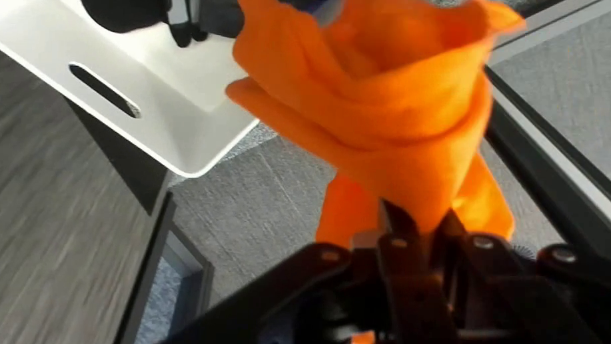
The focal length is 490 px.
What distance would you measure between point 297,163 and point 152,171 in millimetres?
464

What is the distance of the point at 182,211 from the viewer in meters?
1.732

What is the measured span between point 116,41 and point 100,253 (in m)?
0.586

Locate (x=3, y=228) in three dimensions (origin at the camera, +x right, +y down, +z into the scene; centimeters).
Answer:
(-52.1, 9.7, 87.0)

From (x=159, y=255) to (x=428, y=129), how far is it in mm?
1304

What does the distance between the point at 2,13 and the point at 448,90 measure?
1.845 feet

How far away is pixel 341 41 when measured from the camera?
162 millimetres

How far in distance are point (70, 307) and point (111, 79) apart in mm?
532

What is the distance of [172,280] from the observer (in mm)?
1697

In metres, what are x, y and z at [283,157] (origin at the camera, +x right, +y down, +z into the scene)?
(-0.072, -0.049, 1.635)

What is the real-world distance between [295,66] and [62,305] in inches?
37.08

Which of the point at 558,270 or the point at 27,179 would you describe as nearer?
the point at 558,270

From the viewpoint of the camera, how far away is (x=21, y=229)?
909 millimetres

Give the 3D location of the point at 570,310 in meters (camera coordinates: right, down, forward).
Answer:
(0.050, 0.026, 0.092)

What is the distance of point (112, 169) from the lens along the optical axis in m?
1.271

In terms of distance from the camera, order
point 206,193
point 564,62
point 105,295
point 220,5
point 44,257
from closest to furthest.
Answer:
point 220,5 < point 44,257 < point 105,295 < point 564,62 < point 206,193

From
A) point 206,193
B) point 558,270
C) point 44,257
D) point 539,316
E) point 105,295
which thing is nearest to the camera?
point 539,316

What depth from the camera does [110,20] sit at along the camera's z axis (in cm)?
62.2

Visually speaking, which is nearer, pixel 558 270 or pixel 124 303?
pixel 558 270

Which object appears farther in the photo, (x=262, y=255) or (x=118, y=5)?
(x=262, y=255)

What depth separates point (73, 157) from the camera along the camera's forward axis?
1.138 metres

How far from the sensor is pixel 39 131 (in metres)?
1.053

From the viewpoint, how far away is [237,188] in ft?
5.561
